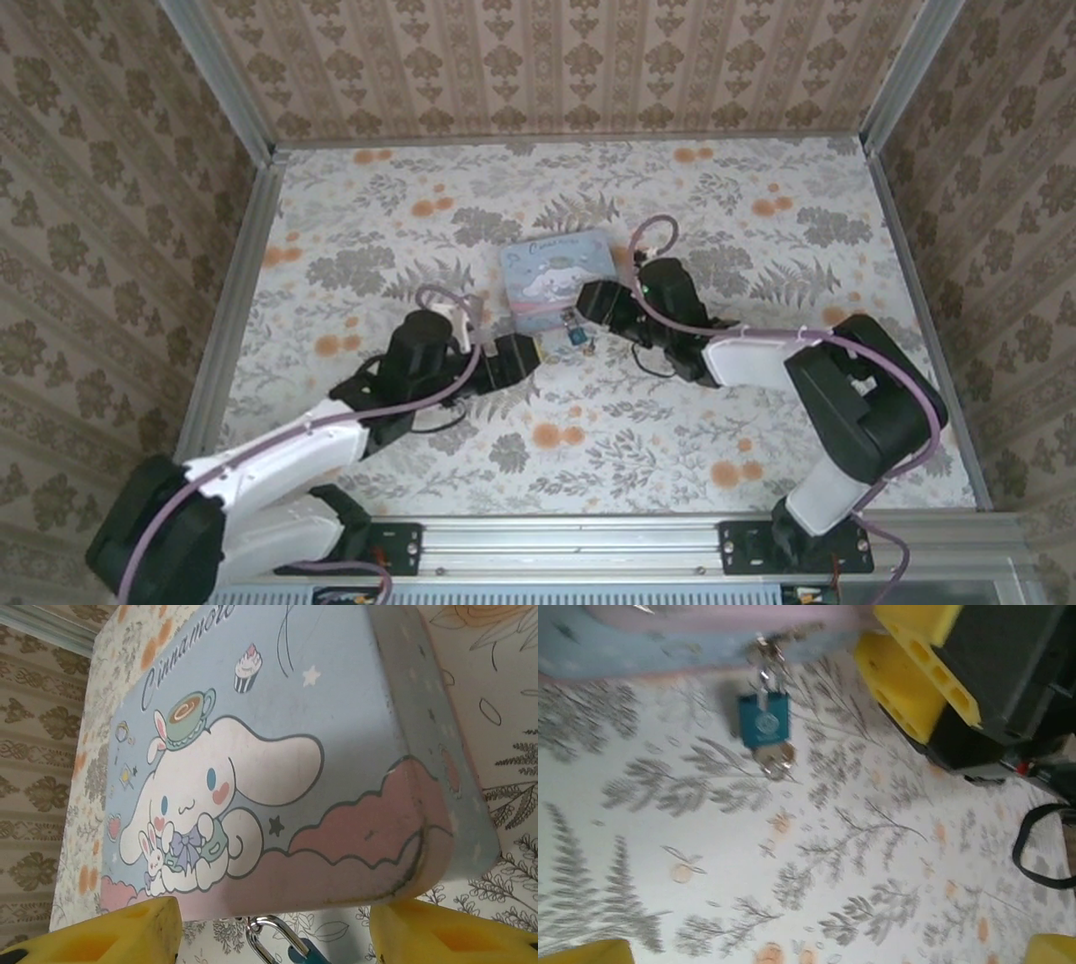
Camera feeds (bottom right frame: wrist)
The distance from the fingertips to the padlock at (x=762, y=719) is 14.3 centimeters.
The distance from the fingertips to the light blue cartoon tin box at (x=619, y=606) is 10.0 centimeters.
